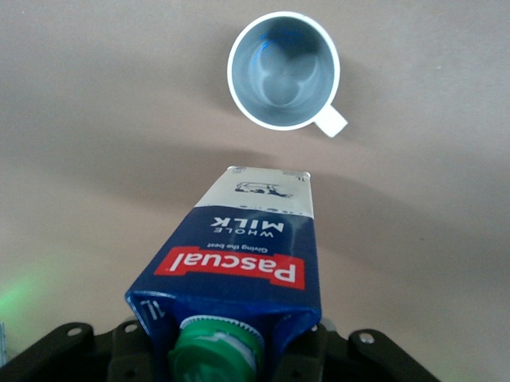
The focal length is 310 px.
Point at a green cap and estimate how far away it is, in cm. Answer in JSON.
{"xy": [217, 350], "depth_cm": 9.4}
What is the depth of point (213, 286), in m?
0.11
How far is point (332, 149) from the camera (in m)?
0.34
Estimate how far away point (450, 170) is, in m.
0.34
